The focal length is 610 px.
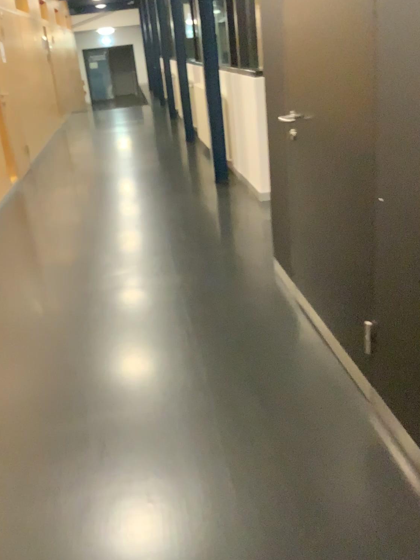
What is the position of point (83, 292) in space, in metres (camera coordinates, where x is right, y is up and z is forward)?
(-0.81, -0.08, 3.92)

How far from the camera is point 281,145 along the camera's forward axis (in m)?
3.24

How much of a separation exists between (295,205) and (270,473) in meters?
1.49

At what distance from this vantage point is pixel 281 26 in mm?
2949

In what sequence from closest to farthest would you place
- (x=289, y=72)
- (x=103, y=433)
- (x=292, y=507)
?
(x=292, y=507), (x=103, y=433), (x=289, y=72)

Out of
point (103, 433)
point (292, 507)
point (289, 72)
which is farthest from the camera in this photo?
point (289, 72)

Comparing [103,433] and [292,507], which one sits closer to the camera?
[292,507]

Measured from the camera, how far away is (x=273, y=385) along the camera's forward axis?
8.66 feet

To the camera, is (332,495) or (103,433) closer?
(332,495)

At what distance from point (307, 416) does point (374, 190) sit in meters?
0.92

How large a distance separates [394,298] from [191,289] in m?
1.84

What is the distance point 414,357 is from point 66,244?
3.54m

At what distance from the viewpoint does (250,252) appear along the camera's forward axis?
14.0 ft

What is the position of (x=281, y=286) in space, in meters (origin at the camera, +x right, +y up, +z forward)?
(0.43, -0.04, 3.68)

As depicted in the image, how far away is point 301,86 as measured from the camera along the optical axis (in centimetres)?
278

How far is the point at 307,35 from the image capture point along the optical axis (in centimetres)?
259

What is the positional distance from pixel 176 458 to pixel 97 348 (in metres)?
1.07

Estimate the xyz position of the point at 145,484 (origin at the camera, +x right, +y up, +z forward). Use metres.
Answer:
(-0.22, -0.72, 2.10)

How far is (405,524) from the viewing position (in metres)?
1.82

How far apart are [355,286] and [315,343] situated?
0.59 metres

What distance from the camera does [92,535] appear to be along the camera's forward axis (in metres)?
1.90

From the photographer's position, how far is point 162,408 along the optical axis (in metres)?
2.56

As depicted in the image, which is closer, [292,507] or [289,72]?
[292,507]
